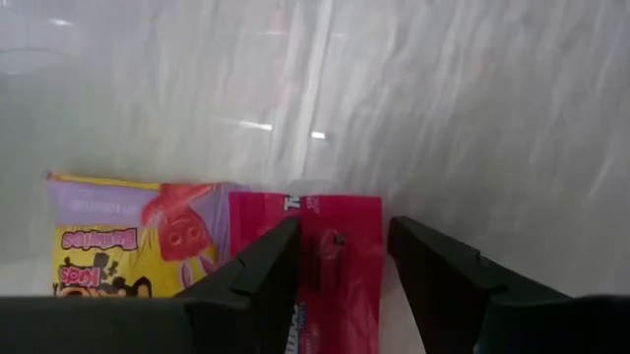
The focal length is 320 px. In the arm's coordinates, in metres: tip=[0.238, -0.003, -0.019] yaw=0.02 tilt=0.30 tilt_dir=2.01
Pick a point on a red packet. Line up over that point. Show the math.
Red packet: at (340, 265)
Going straight down, the gripper lands at: (347, 236)
Error right in the image ≈ -0.001 m
Error up in the image ≈ -0.006 m
Image right, in the arm's axes = (cos(yaw), sin(yaw)) = (cos(0.02), sin(0.02)) = (1.000, 0.020)
Image up, in the arm's axes = (-sin(yaw), cos(yaw)) = (-0.020, 1.000)
Move = error right · image right + error up · image up = -0.001 · (1.000, 0.020) + (-0.006) · (-0.020, 1.000) = (-0.001, -0.006) m
Target = tip + move = (0.238, -0.003) + (-0.001, -0.006) = (0.237, -0.009) m
Length of the move = √((-0.001)² + (-0.006)²) = 0.006 m
Lined up before moving (within 0.02 m)? 0.006 < 0.02, so yes
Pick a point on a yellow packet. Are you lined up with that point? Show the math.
Yellow packet: at (108, 251)
Going straight down, the gripper lands at: (347, 236)
Error right in the image ≈ -0.069 m
Error up in the image ≈ -0.001 m
Image right, in the arm's axes = (cos(yaw), sin(yaw)) = (cos(0.02), sin(0.02)) = (1.000, 0.020)
Image up, in the arm's axes = (-sin(yaw), cos(yaw)) = (-0.020, 1.000)
Move = error right · image right + error up · image up = -0.069 · (1.000, 0.020) + (-0.001) · (-0.020, 1.000) = (-0.069, -0.002) m
Target = tip + move = (0.238, -0.003) + (-0.069, -0.002) = (0.169, -0.005) m
Length of the move = √((-0.069)² + (-0.002)²) = 0.069 m
Lined up (within 0.02 m)? 0.069 ≥ 0.02, so no
